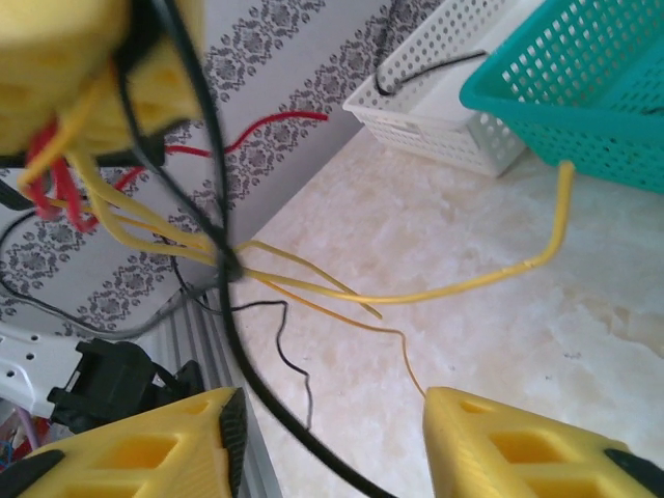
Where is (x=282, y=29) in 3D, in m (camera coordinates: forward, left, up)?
(0.633, 0.077, 0.350)

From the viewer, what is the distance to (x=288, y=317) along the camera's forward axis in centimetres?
48.3

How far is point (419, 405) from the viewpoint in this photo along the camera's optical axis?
1.026ft

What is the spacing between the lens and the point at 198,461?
2.64 inches

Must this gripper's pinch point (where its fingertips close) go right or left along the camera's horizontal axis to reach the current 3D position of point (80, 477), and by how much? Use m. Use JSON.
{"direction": "left", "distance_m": 0.037}

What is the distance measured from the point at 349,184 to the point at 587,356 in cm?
39.5

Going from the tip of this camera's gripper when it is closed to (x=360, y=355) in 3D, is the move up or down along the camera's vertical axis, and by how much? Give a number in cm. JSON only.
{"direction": "down", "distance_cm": 6.0}

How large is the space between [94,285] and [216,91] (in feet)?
1.217

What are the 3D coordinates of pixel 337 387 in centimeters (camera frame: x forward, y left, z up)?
(37.3, -0.5, -12.3)

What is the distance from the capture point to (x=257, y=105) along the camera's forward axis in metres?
0.662

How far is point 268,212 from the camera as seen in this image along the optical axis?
738 millimetres

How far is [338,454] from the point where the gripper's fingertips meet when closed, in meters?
0.267

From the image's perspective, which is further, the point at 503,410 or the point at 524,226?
the point at 524,226

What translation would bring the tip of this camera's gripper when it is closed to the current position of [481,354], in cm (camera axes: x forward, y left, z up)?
(21.5, -11.3, -4.1)

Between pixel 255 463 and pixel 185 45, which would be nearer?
pixel 185 45

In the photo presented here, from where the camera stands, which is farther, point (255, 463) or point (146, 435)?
point (255, 463)

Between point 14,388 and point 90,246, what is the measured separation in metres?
0.349

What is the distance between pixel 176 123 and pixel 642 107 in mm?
415

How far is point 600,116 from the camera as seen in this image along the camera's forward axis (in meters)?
0.238

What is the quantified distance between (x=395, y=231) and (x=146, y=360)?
0.296 m

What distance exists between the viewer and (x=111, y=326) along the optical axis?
0.702 m

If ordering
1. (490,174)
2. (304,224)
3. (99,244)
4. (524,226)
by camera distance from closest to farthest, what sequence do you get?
(524,226)
(490,174)
(304,224)
(99,244)

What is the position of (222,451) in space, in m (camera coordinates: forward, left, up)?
(0.079, 0.021, -0.039)

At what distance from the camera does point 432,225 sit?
0.430m

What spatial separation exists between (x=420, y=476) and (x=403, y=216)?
274 millimetres

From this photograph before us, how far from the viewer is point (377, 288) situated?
42.2cm

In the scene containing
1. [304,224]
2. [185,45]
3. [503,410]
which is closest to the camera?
[185,45]
